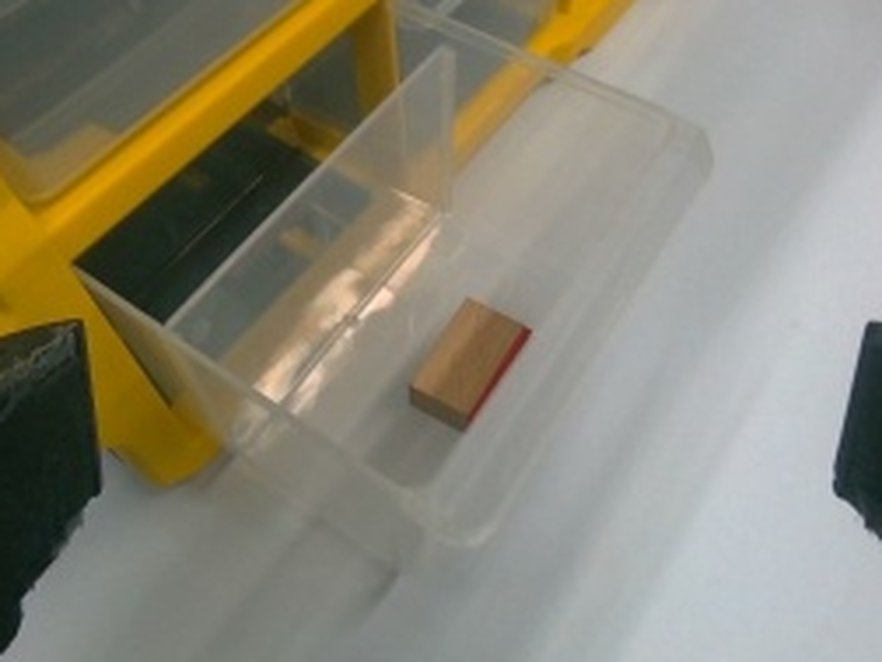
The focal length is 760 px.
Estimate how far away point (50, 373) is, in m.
0.079
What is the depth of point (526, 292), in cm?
28.6
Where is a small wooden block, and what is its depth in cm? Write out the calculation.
Pixel: (477, 345)
Edge pixels: (433, 414), (499, 314)
Size in the image = sqrt((499 - 433)**2 + (414 - 314)**2) = 120 px
Physical size ~ 3.6 cm
Distance from the camera = focal length * physical size / size in the image = 760 * 3.6 / 120 = 22.8 cm
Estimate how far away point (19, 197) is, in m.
0.152
